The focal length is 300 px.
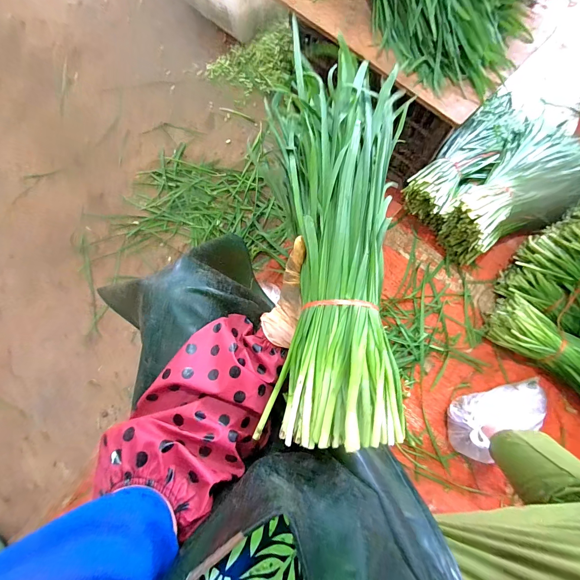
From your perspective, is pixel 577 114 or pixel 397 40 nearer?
pixel 397 40

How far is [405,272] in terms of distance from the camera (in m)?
0.806

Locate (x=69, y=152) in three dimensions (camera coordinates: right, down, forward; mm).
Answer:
(-674, -419, 908)

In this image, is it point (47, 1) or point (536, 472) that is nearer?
point (536, 472)

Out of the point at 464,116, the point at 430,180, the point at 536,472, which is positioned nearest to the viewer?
the point at 536,472

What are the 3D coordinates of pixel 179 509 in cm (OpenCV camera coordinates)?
(-9.4, 18.6, 25.2)

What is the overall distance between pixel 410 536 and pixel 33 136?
4.399 ft

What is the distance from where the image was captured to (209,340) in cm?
33.0

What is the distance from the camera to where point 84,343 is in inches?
31.58

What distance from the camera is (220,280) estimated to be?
1.266 feet

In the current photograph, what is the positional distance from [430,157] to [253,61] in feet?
2.126

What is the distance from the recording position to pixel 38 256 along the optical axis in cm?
85.1

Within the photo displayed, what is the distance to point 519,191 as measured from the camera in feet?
2.281

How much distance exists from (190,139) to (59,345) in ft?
2.289

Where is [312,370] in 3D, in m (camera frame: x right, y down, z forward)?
(0.022, 0.078, 0.288)

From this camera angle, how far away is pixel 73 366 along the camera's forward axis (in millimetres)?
797

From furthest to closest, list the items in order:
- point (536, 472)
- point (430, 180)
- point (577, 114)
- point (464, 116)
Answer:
1. point (577, 114)
2. point (430, 180)
3. point (464, 116)
4. point (536, 472)

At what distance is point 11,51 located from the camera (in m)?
0.993

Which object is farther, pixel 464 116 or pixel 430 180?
pixel 430 180

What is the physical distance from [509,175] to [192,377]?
864mm

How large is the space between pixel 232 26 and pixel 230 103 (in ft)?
0.786

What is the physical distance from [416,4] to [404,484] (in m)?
0.831

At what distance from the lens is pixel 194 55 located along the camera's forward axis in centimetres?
98.1
